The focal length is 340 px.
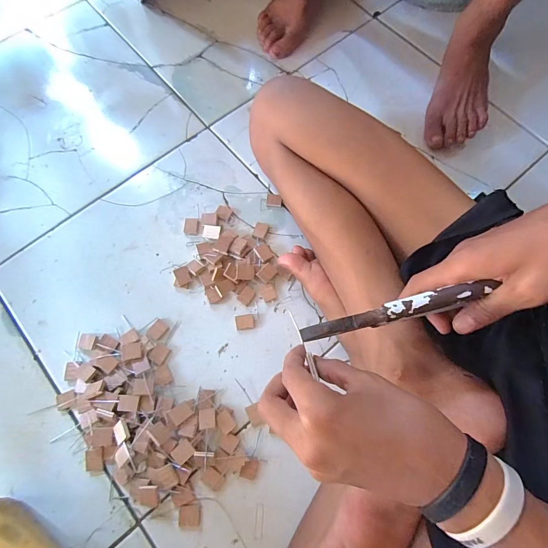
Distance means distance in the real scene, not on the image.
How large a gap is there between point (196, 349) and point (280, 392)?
0.223 m

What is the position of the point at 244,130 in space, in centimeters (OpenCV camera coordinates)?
(-4.9, -23.7, 55.6)

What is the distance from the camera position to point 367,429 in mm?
202

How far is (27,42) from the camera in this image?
618 millimetres

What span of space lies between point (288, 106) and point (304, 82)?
0.141ft

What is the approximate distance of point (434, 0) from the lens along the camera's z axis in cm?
63.0

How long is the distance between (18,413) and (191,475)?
0.779ft

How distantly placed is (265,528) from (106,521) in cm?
18.4

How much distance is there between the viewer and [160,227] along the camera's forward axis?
1.660 ft

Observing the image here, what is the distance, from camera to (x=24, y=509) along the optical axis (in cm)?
37.6

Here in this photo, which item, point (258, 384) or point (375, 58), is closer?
point (258, 384)

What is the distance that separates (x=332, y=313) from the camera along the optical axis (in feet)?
1.384

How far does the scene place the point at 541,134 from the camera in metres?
0.556

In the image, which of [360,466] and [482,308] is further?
[482,308]

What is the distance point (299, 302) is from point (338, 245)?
11.5cm

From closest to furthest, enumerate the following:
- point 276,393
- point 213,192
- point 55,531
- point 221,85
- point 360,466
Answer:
point 360,466 → point 276,393 → point 55,531 → point 213,192 → point 221,85

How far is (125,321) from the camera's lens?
459mm

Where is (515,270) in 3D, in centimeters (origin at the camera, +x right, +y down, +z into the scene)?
(17.8, -0.2, 24.8)

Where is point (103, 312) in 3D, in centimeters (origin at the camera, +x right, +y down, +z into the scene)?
(-23.6, 5.3, 46.5)

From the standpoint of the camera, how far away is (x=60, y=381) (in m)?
0.435

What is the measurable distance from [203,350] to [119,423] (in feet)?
0.419

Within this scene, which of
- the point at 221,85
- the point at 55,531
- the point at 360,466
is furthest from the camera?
the point at 221,85

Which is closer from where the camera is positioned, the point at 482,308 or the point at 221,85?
the point at 482,308
